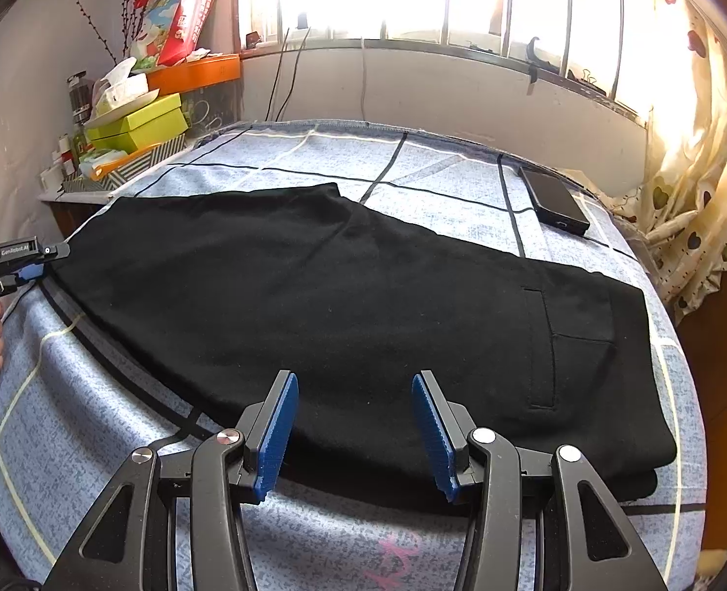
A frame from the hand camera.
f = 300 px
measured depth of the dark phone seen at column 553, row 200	32.6 cm.
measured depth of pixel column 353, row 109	64.2 cm.
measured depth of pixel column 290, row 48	56.0 cm.
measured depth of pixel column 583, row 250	26.8 cm.
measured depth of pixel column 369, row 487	11.4 cm.
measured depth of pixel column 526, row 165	41.5 cm.
